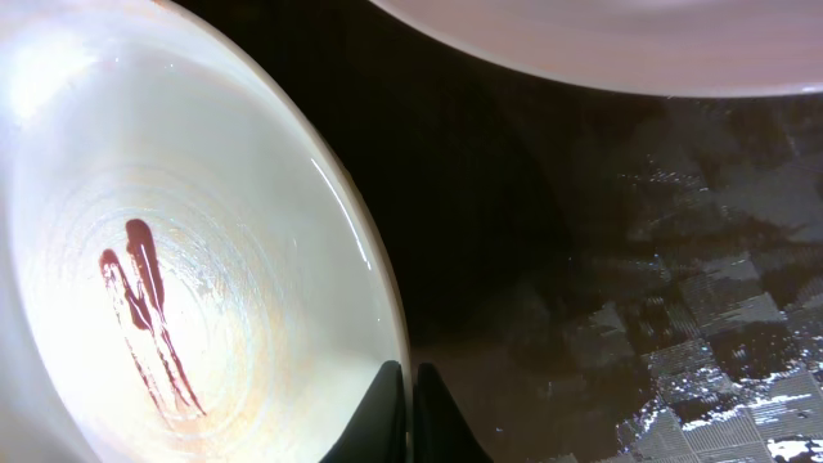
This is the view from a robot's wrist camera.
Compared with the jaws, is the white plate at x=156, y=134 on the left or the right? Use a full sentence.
To center on the white plate at x=156, y=134, the arm must translate left.

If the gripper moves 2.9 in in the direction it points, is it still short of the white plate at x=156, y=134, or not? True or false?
false

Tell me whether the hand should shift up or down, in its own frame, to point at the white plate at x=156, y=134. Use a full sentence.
For pointing at the white plate at x=156, y=134, the required vertical shift in the gripper's frame is up.

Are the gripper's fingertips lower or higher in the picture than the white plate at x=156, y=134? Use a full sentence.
In the picture, the gripper's fingertips appear lower than the white plate at x=156, y=134.

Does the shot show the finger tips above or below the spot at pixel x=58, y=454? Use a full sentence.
The finger tips appear above the spot at pixel x=58, y=454 in the shot.

